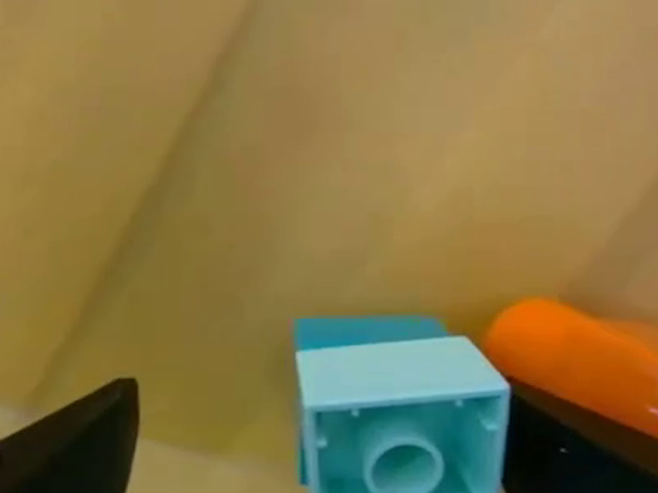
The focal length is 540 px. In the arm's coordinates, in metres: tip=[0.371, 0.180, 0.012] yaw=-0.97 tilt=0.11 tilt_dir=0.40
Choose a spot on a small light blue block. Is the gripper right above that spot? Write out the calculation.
Small light blue block: at (396, 430)
Spot straight below the gripper: (315, 397)
Offset right in the image ≈ 0.012 m
Offset up in the image ≈ 0.002 m
Image right, in the arm's axes = (cos(yaw), sin(yaw)) = (cos(-0.97), sin(-0.97)) = (0.565, -0.825)
Image up, in the arm's axes = (-sin(yaw), cos(yaw)) = (0.825, 0.565)
Move = offset right × image right + offset up × image up = 0.012 × (0.565, -0.825) + 0.002 × (0.825, 0.565) = (0.008, -0.009) m
Target = tip + move = (0.371, 0.180) + (0.008, -0.009) = (0.379, 0.171) m
Distance to move = √(0.008² + (-0.009)²) = 0.012 m
Lined up (within 0.02 m)? 0.012 < 0.02, so yes
